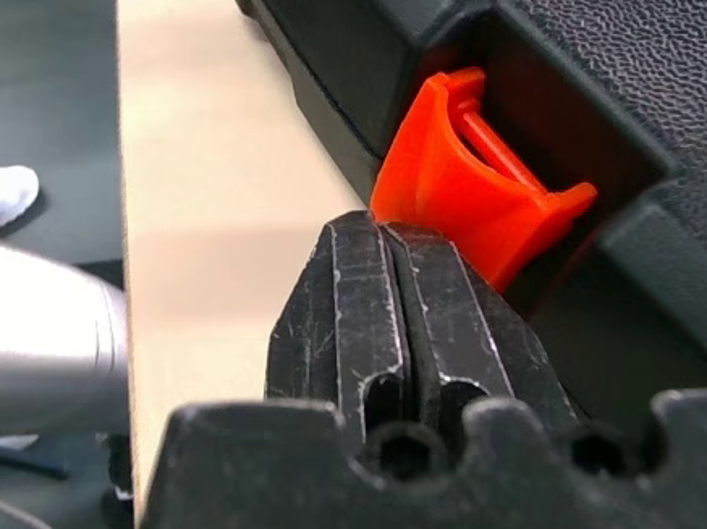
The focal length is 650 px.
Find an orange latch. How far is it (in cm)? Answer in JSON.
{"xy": [450, 180], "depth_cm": 9.4}
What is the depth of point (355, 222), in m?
0.090
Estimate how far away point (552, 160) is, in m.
0.101
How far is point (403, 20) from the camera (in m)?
0.106
